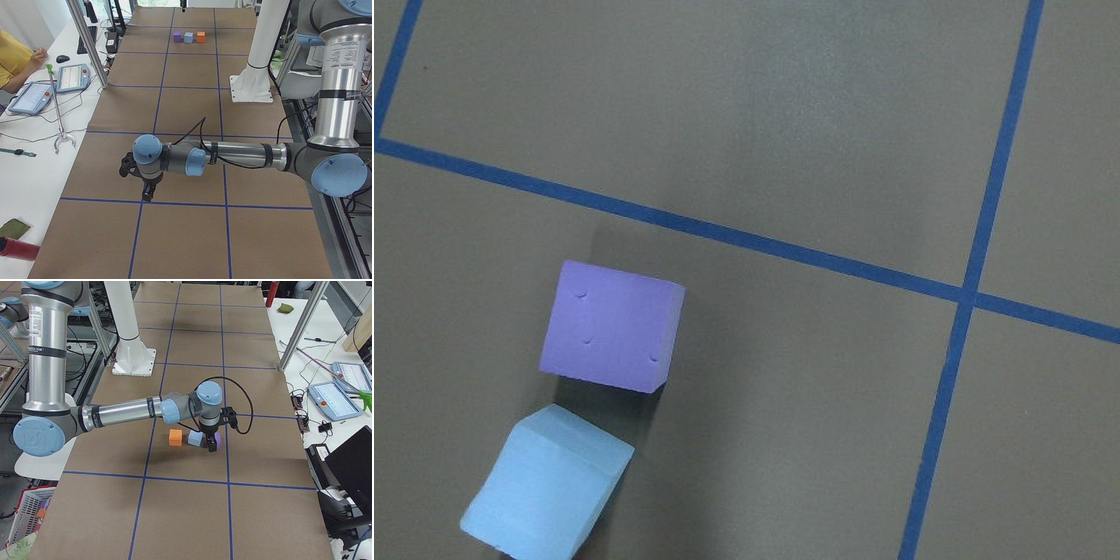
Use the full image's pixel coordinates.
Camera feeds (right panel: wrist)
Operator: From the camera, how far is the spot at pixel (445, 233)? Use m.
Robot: Around 0.346 m.
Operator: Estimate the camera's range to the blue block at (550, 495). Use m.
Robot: Its depth is about 0.274 m.
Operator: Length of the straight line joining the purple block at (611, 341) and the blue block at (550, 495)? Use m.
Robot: About 0.083 m apart.
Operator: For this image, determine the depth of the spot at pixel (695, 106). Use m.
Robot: About 0.355 m from the camera.
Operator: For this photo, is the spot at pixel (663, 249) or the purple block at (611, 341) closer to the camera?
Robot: The purple block at (611, 341) is closer.
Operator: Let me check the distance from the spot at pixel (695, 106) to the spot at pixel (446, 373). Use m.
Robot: roughly 0.233 m
